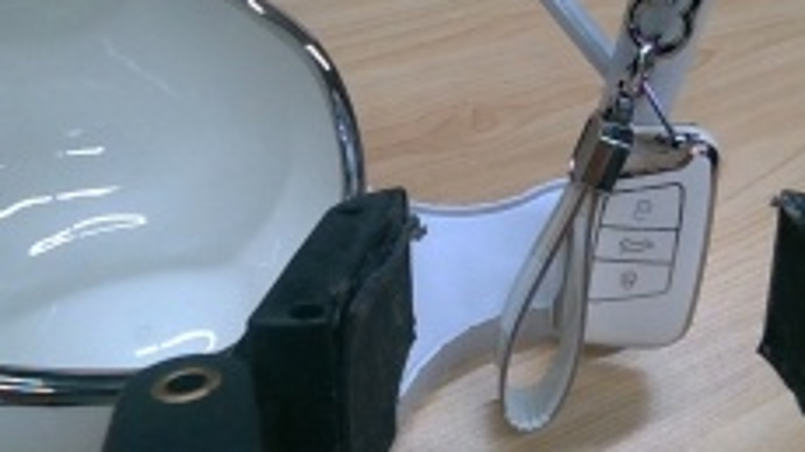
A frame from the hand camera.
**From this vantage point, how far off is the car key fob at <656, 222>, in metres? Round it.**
Around 0.20 metres.

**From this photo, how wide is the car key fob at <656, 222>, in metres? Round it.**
Around 0.03 metres.

